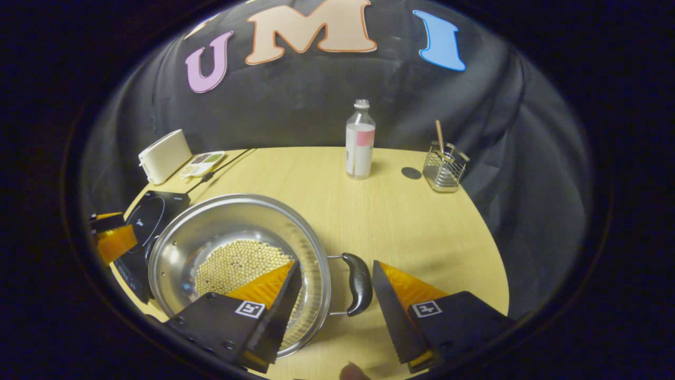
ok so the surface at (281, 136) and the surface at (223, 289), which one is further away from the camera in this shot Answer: the surface at (281, 136)
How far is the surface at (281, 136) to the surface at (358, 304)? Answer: 54.4 cm
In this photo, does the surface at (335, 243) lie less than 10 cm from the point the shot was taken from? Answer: no
